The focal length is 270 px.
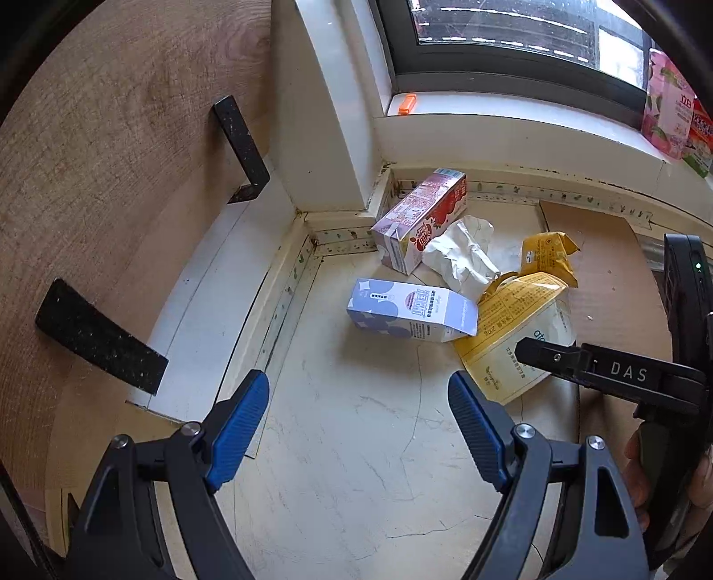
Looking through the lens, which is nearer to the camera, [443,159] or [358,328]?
[358,328]

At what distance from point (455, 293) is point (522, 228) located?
153 mm

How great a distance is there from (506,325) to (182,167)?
0.255m

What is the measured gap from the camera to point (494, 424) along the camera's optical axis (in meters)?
0.076

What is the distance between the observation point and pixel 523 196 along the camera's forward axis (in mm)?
303

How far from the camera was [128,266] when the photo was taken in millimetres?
98

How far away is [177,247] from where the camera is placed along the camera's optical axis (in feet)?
0.448

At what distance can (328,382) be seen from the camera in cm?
24.4

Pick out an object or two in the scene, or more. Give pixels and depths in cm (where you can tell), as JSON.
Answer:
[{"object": "flat yellow-white pouch", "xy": [516, 330], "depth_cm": 19.6}, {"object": "wooden board", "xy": [90, 179]}, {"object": "red strawberry carton", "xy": [419, 218], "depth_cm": 25.1}, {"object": "crumpled gold bag", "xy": [549, 257], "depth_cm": 20.7}, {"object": "wall corner post", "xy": [320, 134], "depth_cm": 22.2}, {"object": "blue-white carton", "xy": [411, 309], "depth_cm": 22.3}]

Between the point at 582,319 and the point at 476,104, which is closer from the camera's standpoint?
the point at 582,319

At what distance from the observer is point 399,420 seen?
0.211m

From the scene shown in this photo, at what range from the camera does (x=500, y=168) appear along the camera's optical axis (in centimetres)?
29.1

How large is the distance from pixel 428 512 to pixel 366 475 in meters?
0.061

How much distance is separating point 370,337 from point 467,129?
27.2 centimetres

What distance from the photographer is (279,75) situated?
6.49 inches

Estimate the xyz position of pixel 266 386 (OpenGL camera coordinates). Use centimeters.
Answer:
(-3.9, -3.7, -11.4)

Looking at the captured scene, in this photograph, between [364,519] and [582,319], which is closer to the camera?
[364,519]

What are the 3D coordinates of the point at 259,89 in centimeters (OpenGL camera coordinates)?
(-7.2, 16.1, -15.3)
